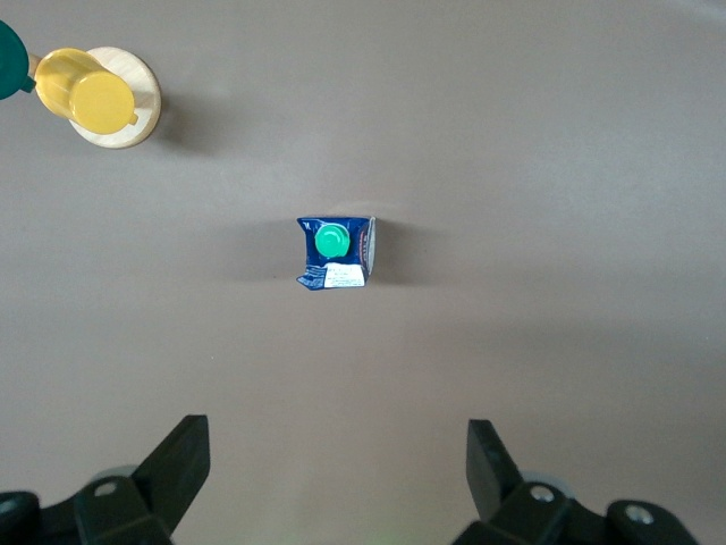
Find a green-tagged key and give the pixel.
not in frame
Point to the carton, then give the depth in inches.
(336, 251), 16.7 inches
